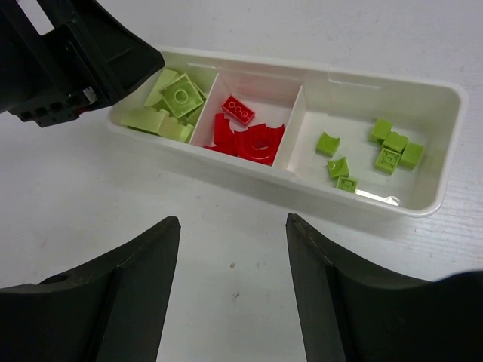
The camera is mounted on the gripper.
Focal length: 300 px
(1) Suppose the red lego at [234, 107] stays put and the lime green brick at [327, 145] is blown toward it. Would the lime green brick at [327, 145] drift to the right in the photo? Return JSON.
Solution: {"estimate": "no"}
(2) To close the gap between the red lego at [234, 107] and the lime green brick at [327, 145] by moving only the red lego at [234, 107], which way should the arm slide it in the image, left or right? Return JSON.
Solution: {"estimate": "right"}
